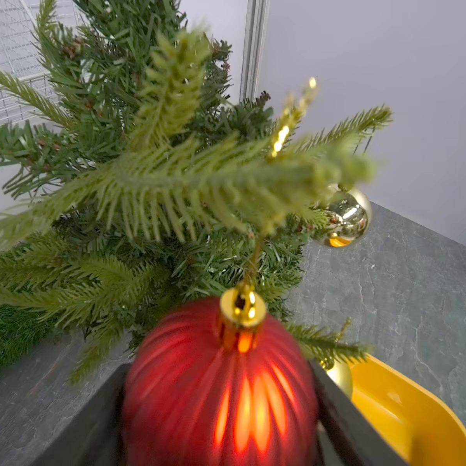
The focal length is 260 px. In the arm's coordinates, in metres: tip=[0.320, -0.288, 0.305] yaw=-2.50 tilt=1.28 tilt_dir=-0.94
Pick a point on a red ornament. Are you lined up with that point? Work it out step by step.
Red ornament: pixel (220, 387)
Where the gripper would land if lowered vertically: (212, 377)
Error right in the image ~ 0.001 m
Error up in the image ~ -0.013 m
Image right, in the arm's axes = (cos(yaw), sin(yaw)) = (cos(-2.50), sin(-2.50)) = (-0.801, -0.598)
Image up, in the arm's axes = (-sin(yaw), cos(yaw)) = (0.598, -0.801)
Move = error right * image right + error up * image up = 0.001 * (-0.801, -0.598) + (-0.013) * (0.598, -0.801) = (-0.009, 0.010) m
New position = tip + move = (0.320, -0.288) + (-0.009, 0.010) = (0.311, -0.278) m
Distance to move = sqrt((-0.009)**2 + 0.010**2) = 0.013 m
Lined up (within 0.02 m)? 0.013 < 0.02, so yes
